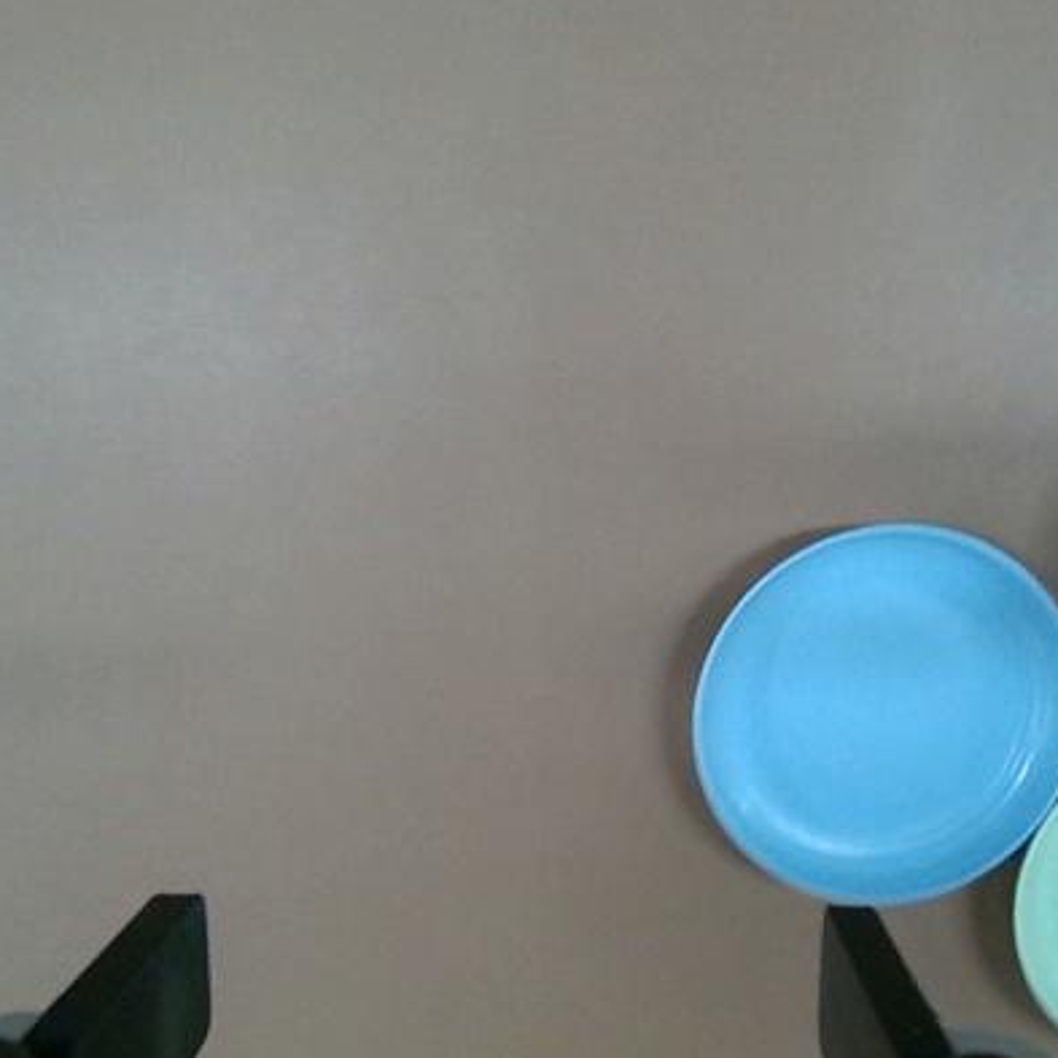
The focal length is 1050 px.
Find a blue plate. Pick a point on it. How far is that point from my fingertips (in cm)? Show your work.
Where the fingertips would meet: at (516, 955), depth ≈ 16.4 cm
Blue plate: at (887, 709), depth ≈ 54.3 cm
Ahead = object depth - fingertip depth = 54.3 - 16.4 = 37.9 cm
Right of the fingertips ≈ 16.9 cm
Down from the fingertips ≈ 1.5 cm
Total distance = sqrt(ahead^2 + right^2 + down^2) = sqrt(37.9^2 + 16.9^2 + 1.5^2) = 41.5 cm
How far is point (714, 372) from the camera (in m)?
0.520
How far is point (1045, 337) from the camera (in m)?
0.521
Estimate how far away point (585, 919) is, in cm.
56.4
